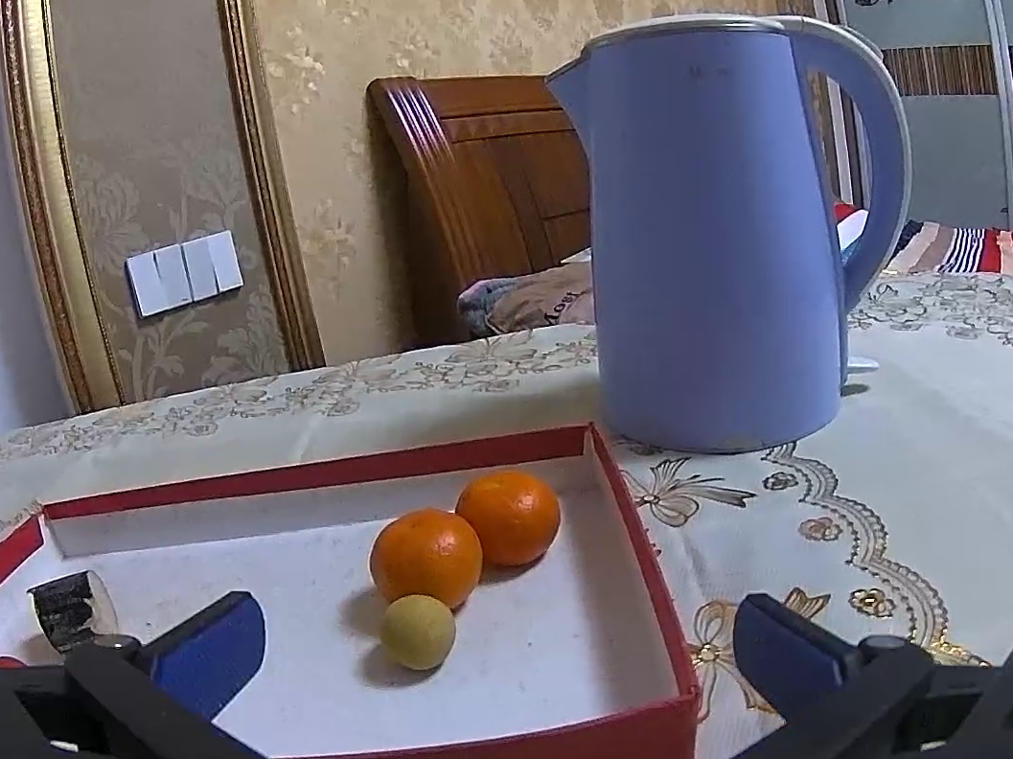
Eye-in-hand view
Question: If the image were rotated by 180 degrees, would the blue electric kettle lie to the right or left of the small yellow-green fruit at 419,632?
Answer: left

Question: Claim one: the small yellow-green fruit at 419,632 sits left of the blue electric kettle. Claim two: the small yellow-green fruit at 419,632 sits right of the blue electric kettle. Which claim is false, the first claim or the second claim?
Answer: the second claim

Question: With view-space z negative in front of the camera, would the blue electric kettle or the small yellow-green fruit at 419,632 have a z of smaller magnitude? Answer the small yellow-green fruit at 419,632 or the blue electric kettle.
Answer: the small yellow-green fruit

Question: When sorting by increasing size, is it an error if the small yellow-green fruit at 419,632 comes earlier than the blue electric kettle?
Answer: no

